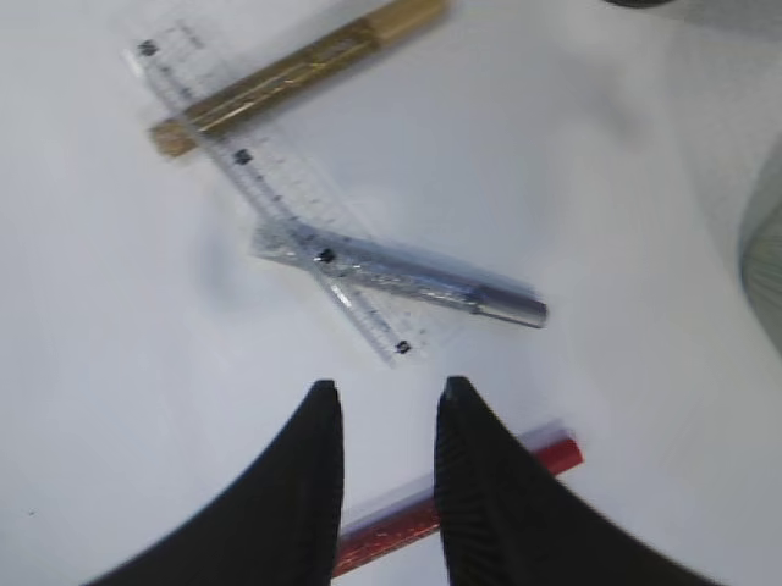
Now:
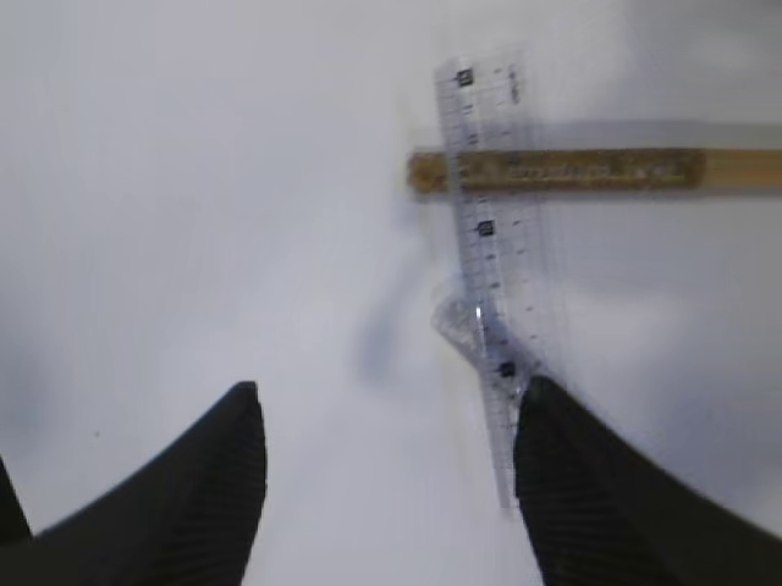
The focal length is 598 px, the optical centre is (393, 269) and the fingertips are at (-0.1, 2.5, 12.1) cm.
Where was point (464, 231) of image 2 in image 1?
[228, 167]
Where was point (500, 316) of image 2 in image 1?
[297, 219]
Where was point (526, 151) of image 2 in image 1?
[235, 83]
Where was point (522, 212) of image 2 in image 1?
[263, 130]
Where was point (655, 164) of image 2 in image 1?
[335, 43]
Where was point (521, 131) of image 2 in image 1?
[220, 67]
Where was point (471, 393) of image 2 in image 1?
[310, 288]
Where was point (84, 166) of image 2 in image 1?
out of view
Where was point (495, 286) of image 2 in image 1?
[278, 198]
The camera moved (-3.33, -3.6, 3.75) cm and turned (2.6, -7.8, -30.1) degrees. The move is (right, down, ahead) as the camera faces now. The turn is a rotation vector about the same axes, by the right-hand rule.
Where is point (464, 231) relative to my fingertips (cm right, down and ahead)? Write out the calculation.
In image 1: (228, 167)
Lens distortion: small
Corrected for the turn = (228, 167) rotated by (-2.6, 7.8, 30.1) degrees = (374, 149)
Disparity in x = 374 - 464 = -90 px
Pixels from centre = 374 - 393 = -19 px
Depth = (focal length * move right - pixels from centre * move ahead) / disparity = (598 * (-3.33) - (-19) * 3.75) / (-90) = (-1991.34 - (-71.25)) / (-90) = -1920.09 / (-90) = 21.3 cm
Right of the camera = (x - centre x) * depth / focal length = (464 - 393) * 21.3 / 598 = 2.5 cm
Down from the camera = (y - centre y) * depth / focal length = (231 - 269) * 21.3 / 598 = -1.4 cm
From the fingertips = (right, down, depth) - fingertips = (2.5, -1.4, 21.3) - (-0.1, 2.5, 12.1) = (2.6, -3.9, 9.2) cm
Between the fingers? no
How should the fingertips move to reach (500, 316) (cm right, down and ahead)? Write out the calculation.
In image 1: (297, 219)
Lens distortion: small
Corrected for the turn = (297, 219) rotated by (-2.6, 7.8, 30.1) degrees = (406, 225)
Disparity in x = 406 - 500 = -94 px
Pixels from centre = 406 - 393 = 13 px
Depth = (focal length * move right - pixels from centre * move ahead) / disparity = (598 * (-3.33) - 13 * 3.75) / (-94) = (-1991.34 - 48.75) / (-94) = -2040.09 / (-94) = 21.7 cm
Right of the camera = (x - centre x) * depth / focal length = (500 - 393) * 21.7 / 598 = 3.9 cm
Down from the camera = (y - centre y) * depth / focal length = (316 - 269) * 21.7 / 598 = 1.7 cm
From the fingertips = (right, down, depth) - fingertips = (3.9, 1.7, 21.7) - (-0.1, 2.5, 12.1) = (4.0, -0.8, 9.6) cm
Between the fingers? no
